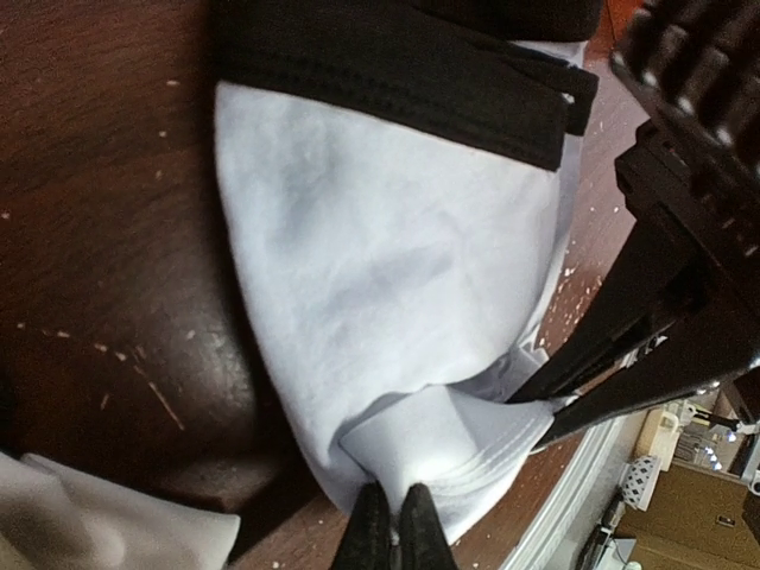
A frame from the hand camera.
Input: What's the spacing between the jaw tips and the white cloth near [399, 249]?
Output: That's about 63 millimeters.
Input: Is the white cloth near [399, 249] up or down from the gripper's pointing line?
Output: Shift up.
